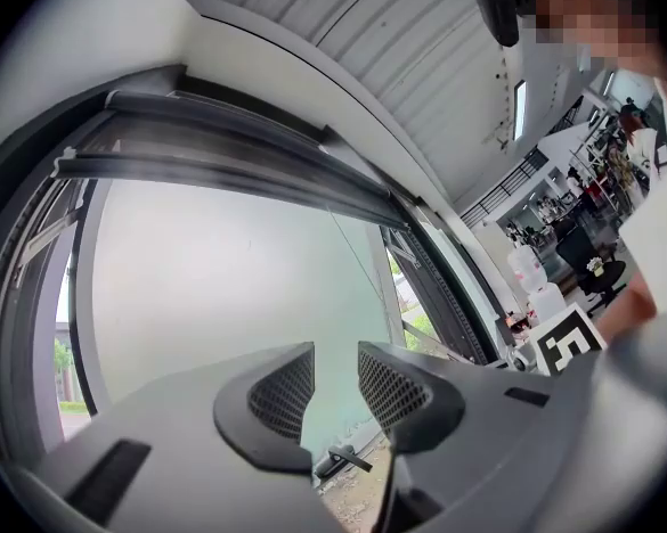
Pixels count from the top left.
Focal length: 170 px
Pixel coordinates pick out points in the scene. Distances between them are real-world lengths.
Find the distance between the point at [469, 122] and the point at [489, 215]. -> The distance from the point at [469, 122] to the point at [489, 215] is 340.1 cm.
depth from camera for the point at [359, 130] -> The point at [359, 130] has a depth from the camera of 105.4 cm.
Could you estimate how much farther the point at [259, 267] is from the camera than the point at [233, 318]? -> The depth gap between the point at [233, 318] and the farther point at [259, 267] is 6.0 cm.
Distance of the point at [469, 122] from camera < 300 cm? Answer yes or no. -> Yes
